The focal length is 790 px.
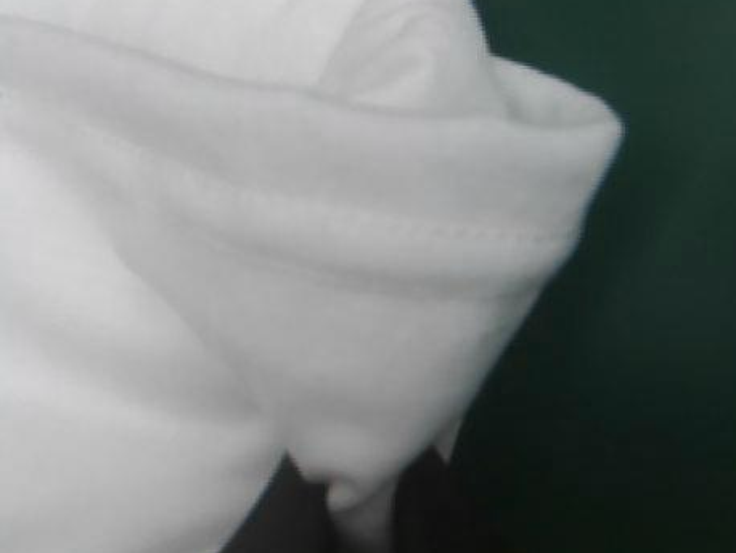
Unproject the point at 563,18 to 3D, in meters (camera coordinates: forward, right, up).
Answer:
(0.110, 0.027, 0.035)

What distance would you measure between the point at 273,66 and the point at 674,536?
3.47 inches

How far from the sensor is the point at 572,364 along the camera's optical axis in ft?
0.371

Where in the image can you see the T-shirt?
(155, 301)

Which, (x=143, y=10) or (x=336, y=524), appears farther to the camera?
(x=143, y=10)

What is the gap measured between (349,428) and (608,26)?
0.207 feet

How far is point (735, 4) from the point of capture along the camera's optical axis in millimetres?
100

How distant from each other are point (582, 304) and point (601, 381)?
0.011 meters

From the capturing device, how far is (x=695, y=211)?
103 mm

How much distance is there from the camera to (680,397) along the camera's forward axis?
0.106m

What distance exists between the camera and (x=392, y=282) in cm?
9.8

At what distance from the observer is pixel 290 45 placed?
0.400 ft

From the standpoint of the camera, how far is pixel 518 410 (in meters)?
0.118

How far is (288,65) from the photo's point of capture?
0.121 m

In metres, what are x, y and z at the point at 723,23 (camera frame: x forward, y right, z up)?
(0.100, 0.044, 0.031)

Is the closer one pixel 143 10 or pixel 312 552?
pixel 312 552

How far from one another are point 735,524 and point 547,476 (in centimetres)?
2.5
